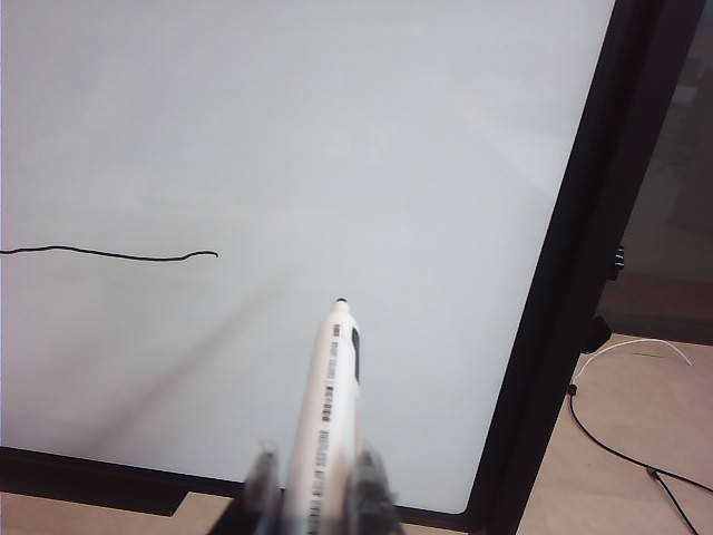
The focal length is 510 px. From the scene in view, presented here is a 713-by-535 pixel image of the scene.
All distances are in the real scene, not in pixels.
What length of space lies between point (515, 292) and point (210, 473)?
0.889 feet

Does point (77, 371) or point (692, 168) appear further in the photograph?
point (692, 168)

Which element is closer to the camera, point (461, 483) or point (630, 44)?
point (630, 44)

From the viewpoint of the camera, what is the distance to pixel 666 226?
1.931 meters

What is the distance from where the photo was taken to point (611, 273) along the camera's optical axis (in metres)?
0.299

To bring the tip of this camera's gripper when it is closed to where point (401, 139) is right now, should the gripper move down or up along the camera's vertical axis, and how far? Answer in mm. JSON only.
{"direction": "up", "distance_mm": 109}

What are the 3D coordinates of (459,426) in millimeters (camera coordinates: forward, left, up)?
(362, -69, -114)

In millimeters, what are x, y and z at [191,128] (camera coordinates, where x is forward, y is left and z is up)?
(293, 99, 79)

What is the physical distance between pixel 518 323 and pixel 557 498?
1206 millimetres

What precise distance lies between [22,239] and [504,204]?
305 mm

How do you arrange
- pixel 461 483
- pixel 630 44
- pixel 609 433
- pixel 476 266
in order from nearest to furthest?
pixel 630 44
pixel 476 266
pixel 461 483
pixel 609 433

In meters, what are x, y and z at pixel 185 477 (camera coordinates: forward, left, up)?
(0.400, 0.139, -0.166)

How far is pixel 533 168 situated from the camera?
28.8cm

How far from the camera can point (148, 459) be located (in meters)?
0.397

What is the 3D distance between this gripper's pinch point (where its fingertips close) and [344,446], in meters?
0.007

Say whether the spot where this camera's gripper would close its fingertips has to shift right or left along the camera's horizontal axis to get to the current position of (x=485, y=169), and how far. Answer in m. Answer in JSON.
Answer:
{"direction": "right", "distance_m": 0.079}

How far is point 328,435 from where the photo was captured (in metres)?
0.101

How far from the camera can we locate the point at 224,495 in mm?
405

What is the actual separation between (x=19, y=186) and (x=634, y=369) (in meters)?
2.083

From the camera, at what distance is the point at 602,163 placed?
0.894 ft

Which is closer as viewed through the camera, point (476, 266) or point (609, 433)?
point (476, 266)

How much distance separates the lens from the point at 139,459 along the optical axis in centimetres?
39.7

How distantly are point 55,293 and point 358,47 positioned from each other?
10.09 inches

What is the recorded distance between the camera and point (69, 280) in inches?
13.34

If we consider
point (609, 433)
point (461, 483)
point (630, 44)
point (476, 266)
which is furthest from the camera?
point (609, 433)

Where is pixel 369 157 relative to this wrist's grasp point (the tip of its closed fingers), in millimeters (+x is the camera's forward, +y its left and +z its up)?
(197, -13, 100)

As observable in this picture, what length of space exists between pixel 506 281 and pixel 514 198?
0.053 meters
